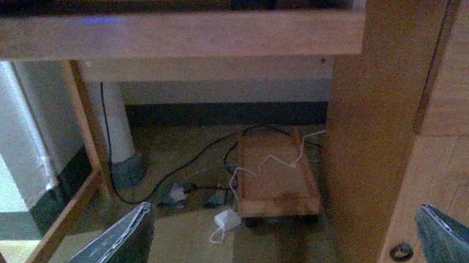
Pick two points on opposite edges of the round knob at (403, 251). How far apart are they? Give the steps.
Physical size ≈ 3.9 cm
Edge pixels: (392, 259), (410, 247)
Size in pixels = √((410 - 392)² + (259 - 247)²) = 22 px
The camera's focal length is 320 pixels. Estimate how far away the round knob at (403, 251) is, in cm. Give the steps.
Depth = focal length · physical size / size in pixels = 320 · 3.9 / 22 = 56.7 cm
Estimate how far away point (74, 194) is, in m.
1.022
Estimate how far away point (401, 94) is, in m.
0.495
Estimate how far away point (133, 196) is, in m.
1.095
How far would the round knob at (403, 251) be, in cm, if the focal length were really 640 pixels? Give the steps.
Depth = focal length · physical size / size in pixels = 640 · 3.9 / 22 = 113.5 cm
